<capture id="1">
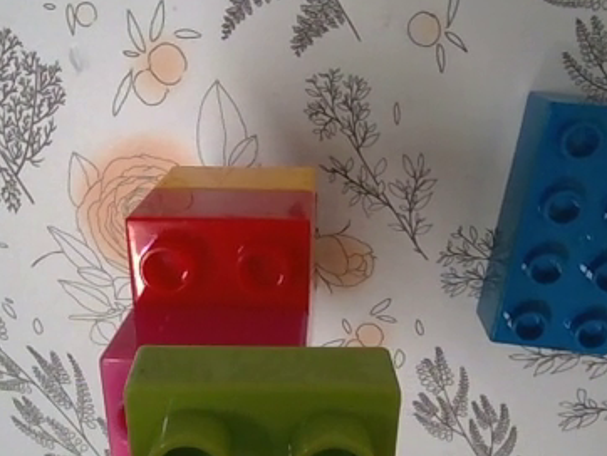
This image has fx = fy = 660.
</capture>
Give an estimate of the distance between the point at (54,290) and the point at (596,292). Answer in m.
approx 0.15 meters
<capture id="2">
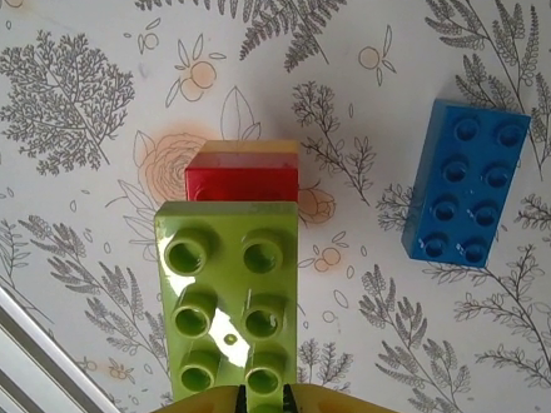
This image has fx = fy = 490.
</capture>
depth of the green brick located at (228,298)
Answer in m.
Depth: 0.11 meters.
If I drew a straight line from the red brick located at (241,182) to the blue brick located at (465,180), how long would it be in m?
Around 0.10 meters, point to point.
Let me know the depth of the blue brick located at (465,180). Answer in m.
It's roughly 0.19 meters from the lens.
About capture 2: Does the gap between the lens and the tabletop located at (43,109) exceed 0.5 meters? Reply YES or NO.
NO.
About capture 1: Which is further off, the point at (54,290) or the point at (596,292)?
The point at (54,290) is the more distant one.
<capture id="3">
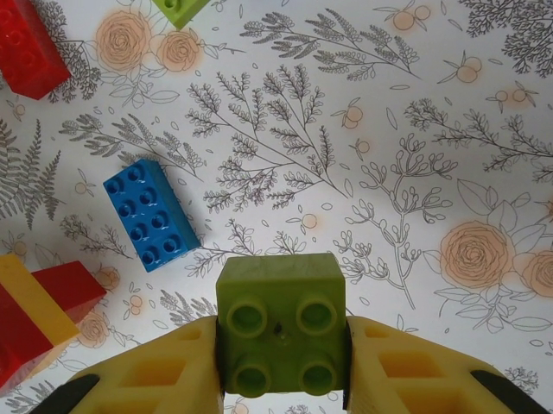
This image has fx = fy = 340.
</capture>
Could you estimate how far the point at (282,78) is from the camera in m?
The depth is 0.21 meters.
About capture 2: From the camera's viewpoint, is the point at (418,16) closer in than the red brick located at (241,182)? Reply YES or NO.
NO.
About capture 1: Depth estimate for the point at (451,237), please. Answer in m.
0.19 meters from the camera.
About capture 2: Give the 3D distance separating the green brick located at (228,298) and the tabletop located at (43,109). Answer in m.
They're about 0.15 meters apart.
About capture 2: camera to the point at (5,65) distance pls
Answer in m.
Its depth is about 0.20 meters.
